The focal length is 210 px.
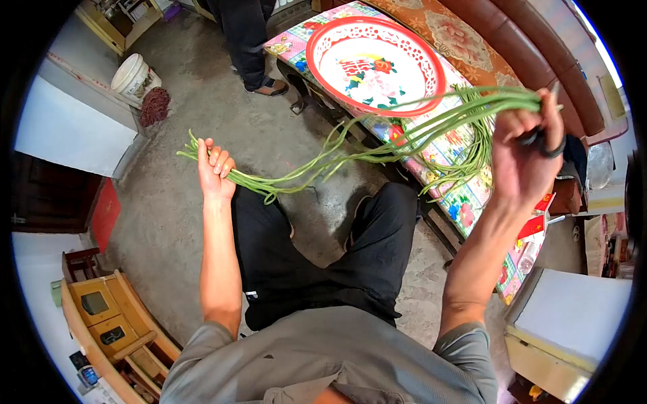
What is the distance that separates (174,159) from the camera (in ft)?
3.174

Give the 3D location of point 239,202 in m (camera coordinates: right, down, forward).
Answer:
(-0.206, 0.002, 0.480)

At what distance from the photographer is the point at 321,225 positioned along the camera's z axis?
0.990 meters

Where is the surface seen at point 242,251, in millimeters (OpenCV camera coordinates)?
(-191, 117, 456)

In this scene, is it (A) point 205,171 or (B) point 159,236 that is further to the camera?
(B) point 159,236

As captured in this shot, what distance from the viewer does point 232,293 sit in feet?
1.197

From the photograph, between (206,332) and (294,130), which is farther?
(294,130)

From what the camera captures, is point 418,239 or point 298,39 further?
point 418,239

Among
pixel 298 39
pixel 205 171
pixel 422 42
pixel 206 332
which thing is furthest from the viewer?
pixel 298 39

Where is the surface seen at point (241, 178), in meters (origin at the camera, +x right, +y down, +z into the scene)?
(-0.175, -0.050, 0.414)

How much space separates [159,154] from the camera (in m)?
0.957

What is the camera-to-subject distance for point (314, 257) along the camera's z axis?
994 millimetres

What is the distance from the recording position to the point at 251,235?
0.470 m

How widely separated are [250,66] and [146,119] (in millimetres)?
849

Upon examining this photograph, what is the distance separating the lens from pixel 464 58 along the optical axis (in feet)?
2.187

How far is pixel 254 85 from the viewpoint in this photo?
2.936 ft

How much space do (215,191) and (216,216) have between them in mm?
49

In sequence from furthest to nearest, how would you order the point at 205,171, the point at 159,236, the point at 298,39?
the point at 159,236 > the point at 298,39 > the point at 205,171

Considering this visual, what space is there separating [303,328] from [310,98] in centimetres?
86.9

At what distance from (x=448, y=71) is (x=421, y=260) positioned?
88.2cm

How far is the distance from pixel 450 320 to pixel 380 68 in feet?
2.120

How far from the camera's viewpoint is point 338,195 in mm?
1001

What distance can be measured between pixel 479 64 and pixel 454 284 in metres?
1.127
